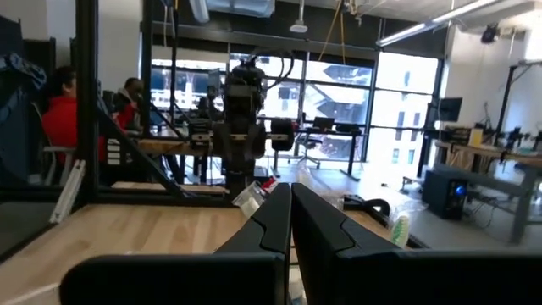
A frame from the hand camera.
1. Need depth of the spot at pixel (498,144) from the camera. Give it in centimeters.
332.9 centimeters from the camera.
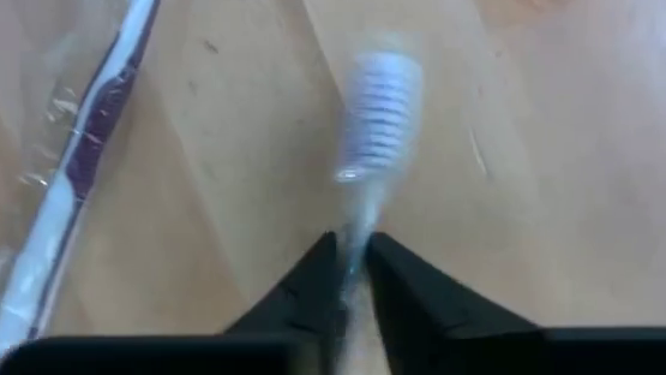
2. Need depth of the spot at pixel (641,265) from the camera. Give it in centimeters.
9.6 centimeters from the camera.
